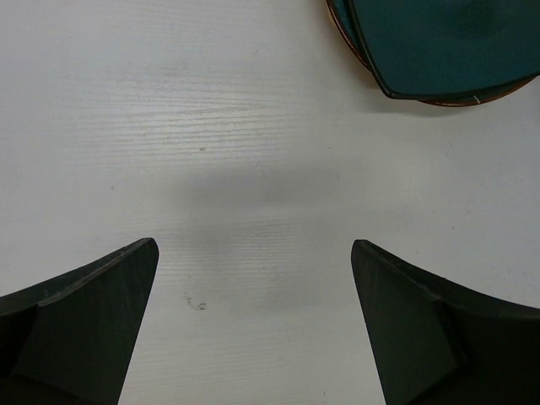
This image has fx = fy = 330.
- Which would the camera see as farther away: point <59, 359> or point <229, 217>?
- Point <229, 217>
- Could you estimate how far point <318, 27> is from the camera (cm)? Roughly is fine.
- ~25cm
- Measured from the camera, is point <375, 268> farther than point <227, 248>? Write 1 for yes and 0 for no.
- 0
